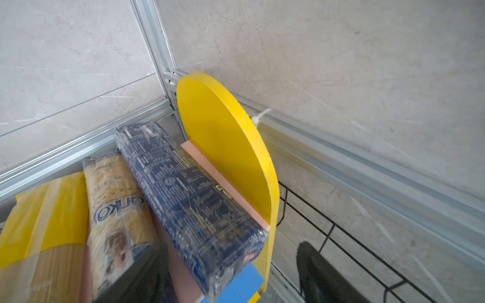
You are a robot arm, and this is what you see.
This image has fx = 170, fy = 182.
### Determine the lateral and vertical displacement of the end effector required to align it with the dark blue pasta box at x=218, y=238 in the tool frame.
Left: 1.1 cm / down: 4.2 cm.

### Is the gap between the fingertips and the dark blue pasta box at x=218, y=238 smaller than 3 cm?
No.

